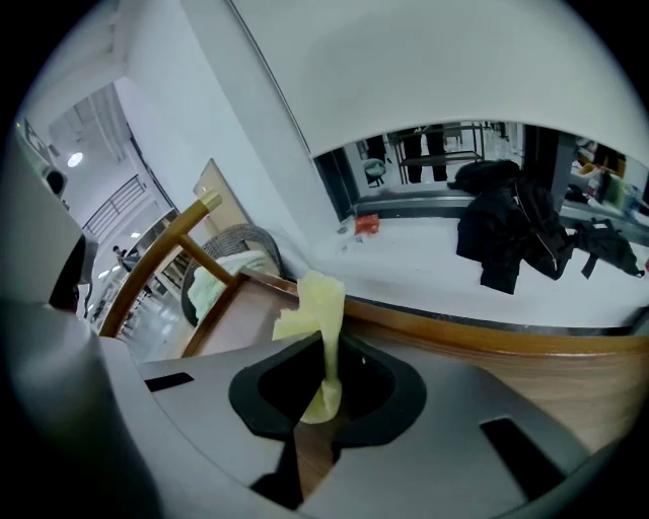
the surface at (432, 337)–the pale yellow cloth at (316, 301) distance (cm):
8.4
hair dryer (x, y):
not found
